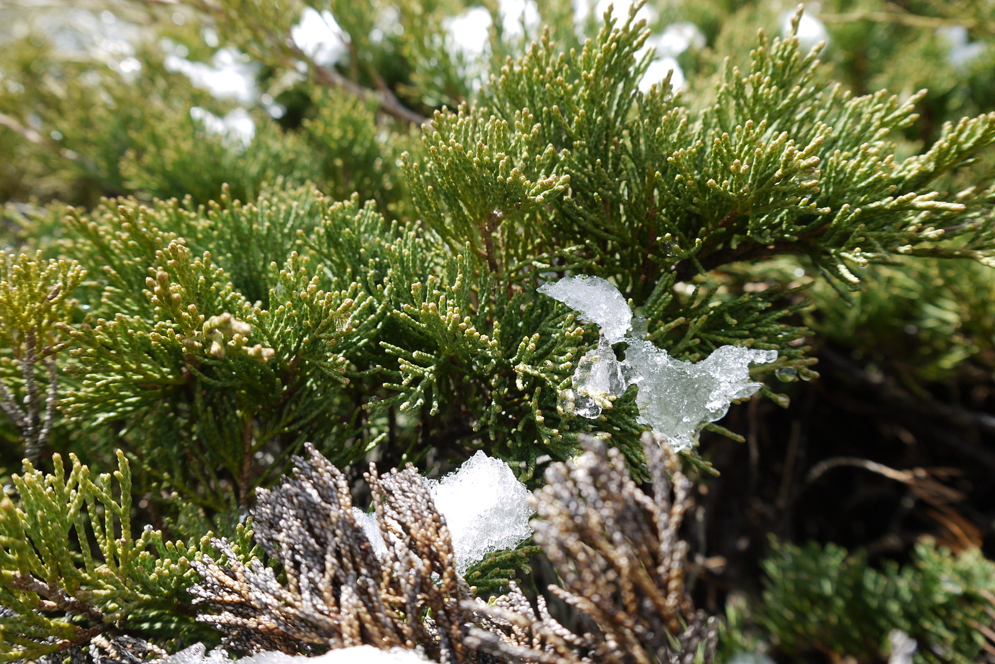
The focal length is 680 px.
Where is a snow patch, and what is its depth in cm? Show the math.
Location: (472, 510)
Edge pixels: (364, 532), (530, 496)
Apparent size = √((530 − 364)² + (532 − 496)²) = 170 px
Actual size ≈ 4.2 cm
Depth = focal length × actual size / apparent size = 680 × 4.2 / 170 = 16.8 cm
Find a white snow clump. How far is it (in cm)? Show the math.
Location: (650, 368)
Edge pixels: (538, 290), (727, 408)
Apparent size = √((727 − 538)² + (408 − 290)²) = 223 px
Actual size ≈ 5.6 cm
Depth = focal length × actual size / apparent size = 680 × 5.6 / 223 = 17.1 cm
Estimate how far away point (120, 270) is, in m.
0.20
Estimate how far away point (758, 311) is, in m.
0.19
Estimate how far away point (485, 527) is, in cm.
16.9
